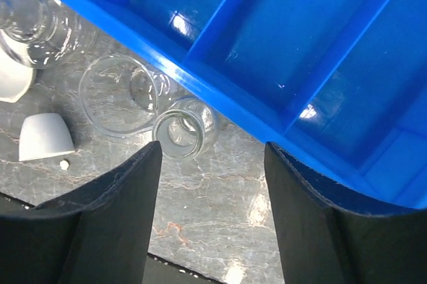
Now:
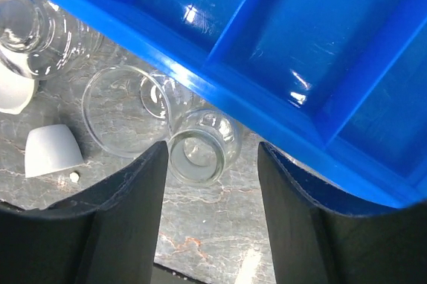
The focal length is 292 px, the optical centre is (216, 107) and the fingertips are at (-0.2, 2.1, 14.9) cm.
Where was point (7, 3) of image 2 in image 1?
out of view
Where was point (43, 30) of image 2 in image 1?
[46, 24]
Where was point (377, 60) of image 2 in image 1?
[330, 62]
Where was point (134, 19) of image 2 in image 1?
[128, 17]
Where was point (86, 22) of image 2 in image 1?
[87, 18]
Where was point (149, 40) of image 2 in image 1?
[141, 36]
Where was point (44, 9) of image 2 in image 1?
[49, 5]
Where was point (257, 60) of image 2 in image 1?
[232, 61]
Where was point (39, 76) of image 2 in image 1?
[38, 66]
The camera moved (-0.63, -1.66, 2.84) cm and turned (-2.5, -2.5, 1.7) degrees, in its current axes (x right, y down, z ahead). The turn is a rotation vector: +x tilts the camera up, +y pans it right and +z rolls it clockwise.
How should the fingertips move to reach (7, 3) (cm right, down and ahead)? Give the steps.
In image 1: out of view, so can't triangulate
Depth by eye ≈ 17.1 cm
Right of the camera ≈ -12.4 cm
Down from the camera ≈ -6.2 cm
Offset = (right, down, depth) − fingertips = (-12.4, -6.2, 17.1) − (-0.2, 2.1, 14.9) = (-12.2, -8.3, 2.2) cm
Between the fingers? no
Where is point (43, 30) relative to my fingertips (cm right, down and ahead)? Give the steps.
In image 1: (46, 24)
Lens distortion: small
Corrected for the turn = (46, 24) rotated by (2.5, 2.5, -1.7) degrees = (58, 17)
Disparity in x = 58 − 43 = 15 px
Pixels from centre = 58 − 216 = -158 px
Depth = (focal length × move right − pixels from centre × move ahead) / disparity = (292 × (-0.63) − (-158) × 2.84) / 15 = (-183.96 − (-448.72)) / 15 = 264.76 / 15 = 17.7 cm
Right of the camera ≈ -10.6 cm
Down from the camera ≈ -4.8 cm
Offset = (right, down, depth) − fingertips = (-10.6, -4.8, 17.7) − (-0.2, 2.1, 14.9) = (-10.4, -6.9, 2.8) cm
Between the fingers? no
